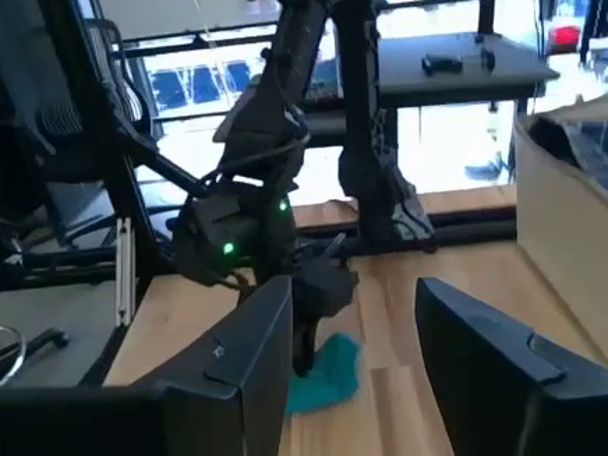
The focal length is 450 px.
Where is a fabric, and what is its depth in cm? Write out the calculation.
Pixel: (327, 388)
Edge pixels: (295, 412), (359, 348)
Size in the image = √((359 - 295)² + (412 - 348)²) = 91 px
True size ≈ 10.2 cm
Distance from the camera = focal length × true size / size in the image = 450 × 10.2 / 91 = 50.4 cm
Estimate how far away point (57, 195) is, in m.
2.816
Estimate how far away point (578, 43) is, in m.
2.113
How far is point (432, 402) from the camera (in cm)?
46.9
